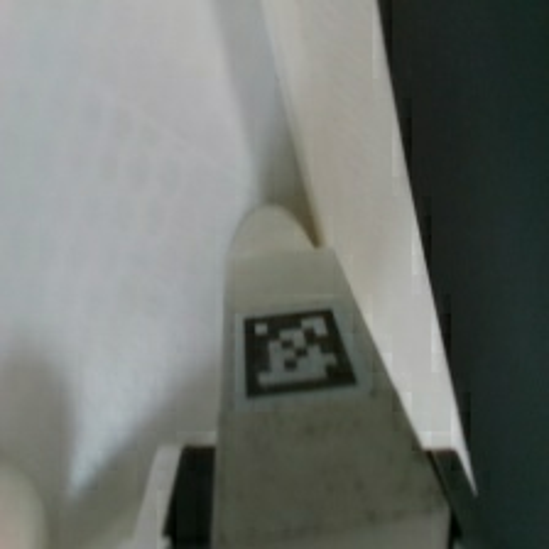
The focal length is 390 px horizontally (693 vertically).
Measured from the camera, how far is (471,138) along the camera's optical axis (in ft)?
0.470

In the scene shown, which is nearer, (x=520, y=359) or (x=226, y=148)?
(x=226, y=148)

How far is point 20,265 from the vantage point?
12.9 cm

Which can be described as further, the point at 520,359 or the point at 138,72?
the point at 520,359

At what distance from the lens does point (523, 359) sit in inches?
6.28

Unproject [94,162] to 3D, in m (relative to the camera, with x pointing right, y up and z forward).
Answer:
(-0.060, 0.020, 0.127)

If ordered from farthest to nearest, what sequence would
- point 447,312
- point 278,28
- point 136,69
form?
point 447,312, point 136,69, point 278,28

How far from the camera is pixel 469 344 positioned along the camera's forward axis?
0.511 feet

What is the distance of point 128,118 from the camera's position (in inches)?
4.98

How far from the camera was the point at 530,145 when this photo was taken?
146 millimetres

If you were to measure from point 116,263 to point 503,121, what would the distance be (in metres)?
0.142

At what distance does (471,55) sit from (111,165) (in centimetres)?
12.7

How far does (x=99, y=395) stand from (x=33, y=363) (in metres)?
0.023

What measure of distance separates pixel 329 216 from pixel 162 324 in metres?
0.064

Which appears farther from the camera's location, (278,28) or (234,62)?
(234,62)

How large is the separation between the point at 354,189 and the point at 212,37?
0.178 ft

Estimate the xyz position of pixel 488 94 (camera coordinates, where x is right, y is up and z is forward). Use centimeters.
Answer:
(7.7, 3.6, 14.1)

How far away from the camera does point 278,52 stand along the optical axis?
4.92 inches

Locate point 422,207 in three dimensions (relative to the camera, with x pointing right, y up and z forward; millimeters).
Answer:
(54, 13, 145)

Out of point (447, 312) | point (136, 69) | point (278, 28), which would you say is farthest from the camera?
point (447, 312)

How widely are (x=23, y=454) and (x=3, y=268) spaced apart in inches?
1.51

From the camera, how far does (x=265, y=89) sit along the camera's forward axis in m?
0.129

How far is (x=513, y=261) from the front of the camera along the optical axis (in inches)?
6.00
